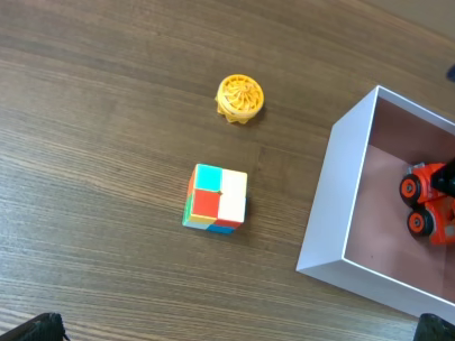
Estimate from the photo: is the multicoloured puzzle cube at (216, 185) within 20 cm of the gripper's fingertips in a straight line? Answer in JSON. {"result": false}
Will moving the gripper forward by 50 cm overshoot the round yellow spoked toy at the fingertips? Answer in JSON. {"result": true}
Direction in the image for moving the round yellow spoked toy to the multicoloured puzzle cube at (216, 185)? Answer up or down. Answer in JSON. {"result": "down"}
